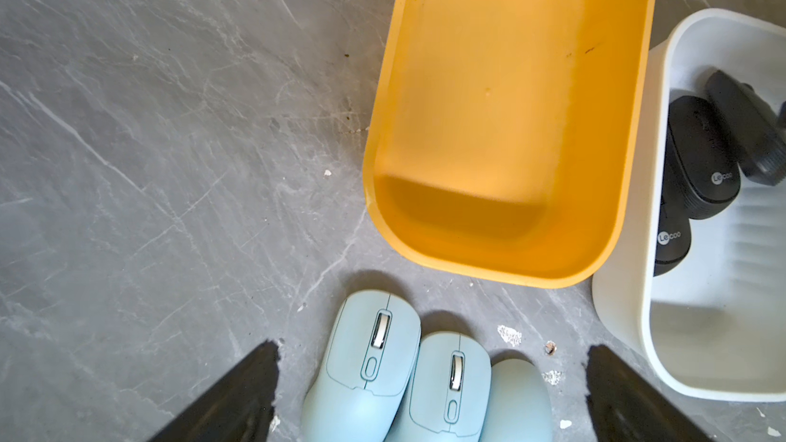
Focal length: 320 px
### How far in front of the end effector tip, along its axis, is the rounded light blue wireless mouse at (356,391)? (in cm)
5.5 centimeters along the approach axis.

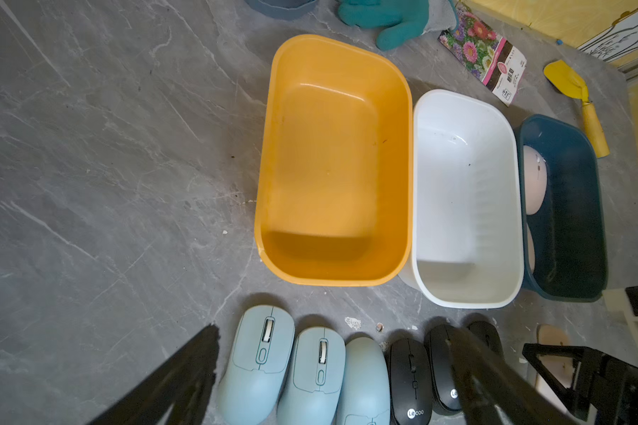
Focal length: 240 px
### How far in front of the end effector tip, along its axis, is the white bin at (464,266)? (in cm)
20.9 centimeters along the approach axis.

